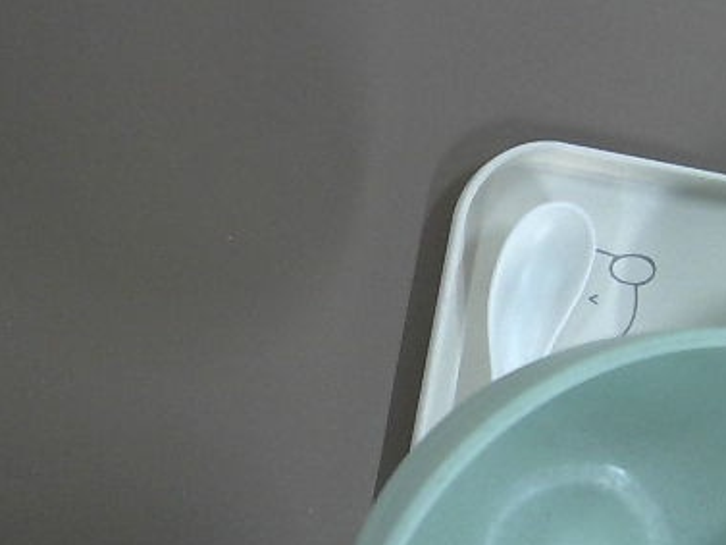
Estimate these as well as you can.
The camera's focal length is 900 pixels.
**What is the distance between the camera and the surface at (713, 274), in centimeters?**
37.1 cm, roughly.

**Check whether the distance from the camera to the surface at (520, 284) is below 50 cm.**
Yes.

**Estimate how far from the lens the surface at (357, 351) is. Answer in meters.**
Depth: 0.337 m.

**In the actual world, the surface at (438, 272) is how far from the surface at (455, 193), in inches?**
It comes to 1.2 in.

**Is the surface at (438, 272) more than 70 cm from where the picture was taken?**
No.

